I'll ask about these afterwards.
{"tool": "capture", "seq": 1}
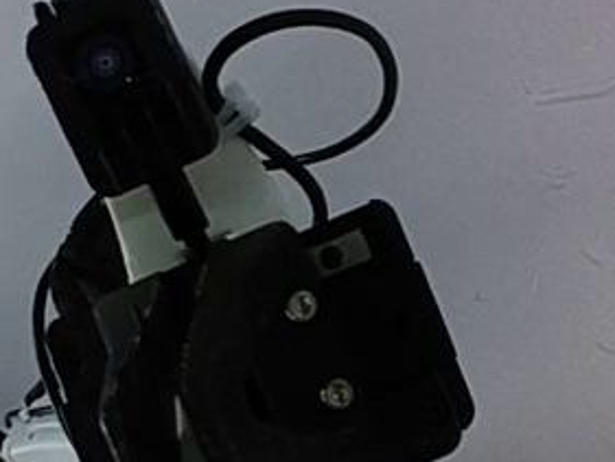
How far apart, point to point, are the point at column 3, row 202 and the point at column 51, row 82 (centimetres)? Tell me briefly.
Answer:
~51.1 centimetres
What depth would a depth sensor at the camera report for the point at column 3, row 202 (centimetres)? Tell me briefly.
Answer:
Its depth is about 64.3 centimetres.
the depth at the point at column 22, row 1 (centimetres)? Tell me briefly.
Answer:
It's roughly 60.8 centimetres from the lens.
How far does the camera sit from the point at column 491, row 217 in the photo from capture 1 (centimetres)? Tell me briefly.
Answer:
61.2 centimetres, roughly.
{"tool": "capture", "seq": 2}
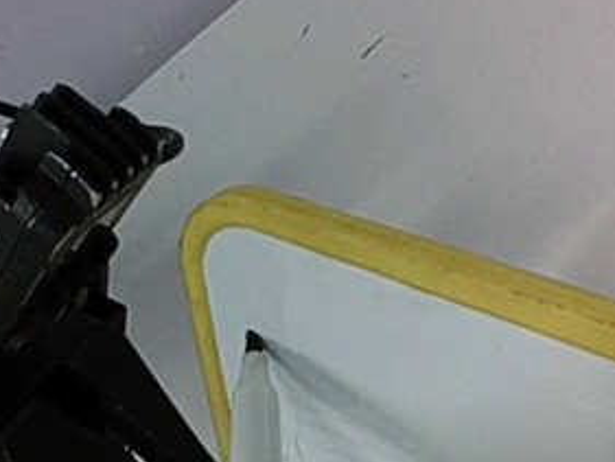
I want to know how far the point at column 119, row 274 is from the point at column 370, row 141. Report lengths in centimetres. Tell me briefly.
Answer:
~16.8 centimetres
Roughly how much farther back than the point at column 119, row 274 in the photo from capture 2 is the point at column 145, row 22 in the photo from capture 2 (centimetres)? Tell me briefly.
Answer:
About 12.8 centimetres further away.
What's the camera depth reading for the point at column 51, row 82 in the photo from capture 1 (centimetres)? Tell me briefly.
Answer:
17.8 centimetres.
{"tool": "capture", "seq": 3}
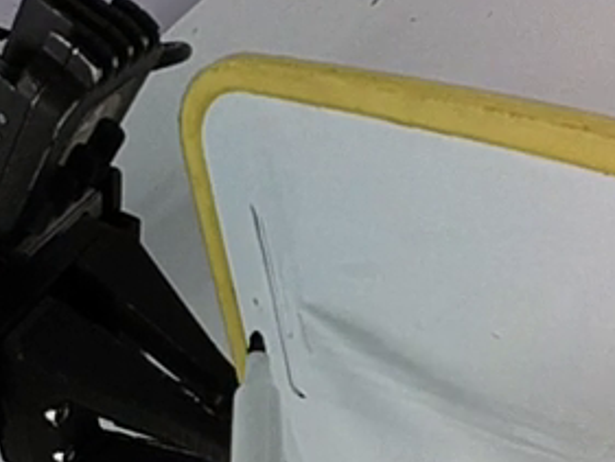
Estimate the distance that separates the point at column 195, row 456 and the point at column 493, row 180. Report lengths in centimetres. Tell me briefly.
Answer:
Close to 13.1 centimetres.
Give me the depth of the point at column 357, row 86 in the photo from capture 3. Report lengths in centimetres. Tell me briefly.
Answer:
Looks like 10.9 centimetres.
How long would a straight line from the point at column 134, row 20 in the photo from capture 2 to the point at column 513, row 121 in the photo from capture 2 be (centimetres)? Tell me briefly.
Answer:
Approximately 31.6 centimetres.
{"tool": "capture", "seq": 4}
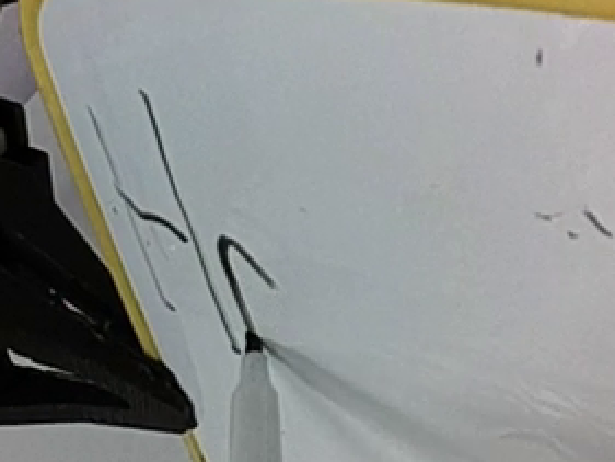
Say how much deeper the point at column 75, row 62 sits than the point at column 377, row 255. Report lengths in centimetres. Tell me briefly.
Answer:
Depth difference is 2.9 centimetres.
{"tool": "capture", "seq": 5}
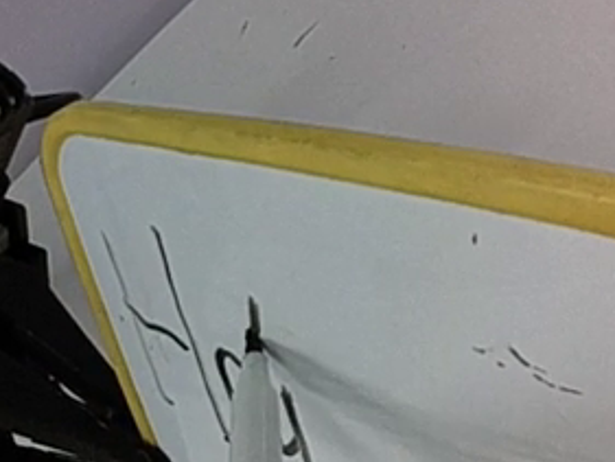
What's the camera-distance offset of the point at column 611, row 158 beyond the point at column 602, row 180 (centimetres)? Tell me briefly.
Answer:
by 25.5 centimetres
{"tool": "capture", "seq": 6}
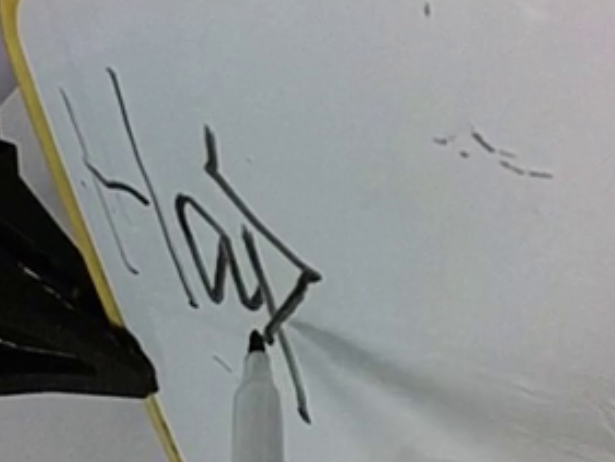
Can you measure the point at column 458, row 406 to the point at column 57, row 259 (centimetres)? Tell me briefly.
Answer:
roughly 12.2 centimetres
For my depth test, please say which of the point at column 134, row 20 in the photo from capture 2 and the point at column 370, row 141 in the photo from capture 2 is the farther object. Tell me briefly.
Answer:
The point at column 134, row 20 in the photo from capture 2 is further.
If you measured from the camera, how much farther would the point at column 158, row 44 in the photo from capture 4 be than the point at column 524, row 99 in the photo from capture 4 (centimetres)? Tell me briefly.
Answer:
I'd say 3.7 centimetres.
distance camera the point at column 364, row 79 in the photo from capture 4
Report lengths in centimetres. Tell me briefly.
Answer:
Roughly 8.2 centimetres.
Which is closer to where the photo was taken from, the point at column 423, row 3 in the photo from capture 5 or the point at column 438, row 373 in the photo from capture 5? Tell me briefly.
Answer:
Should be the point at column 438, row 373 in the photo from capture 5.
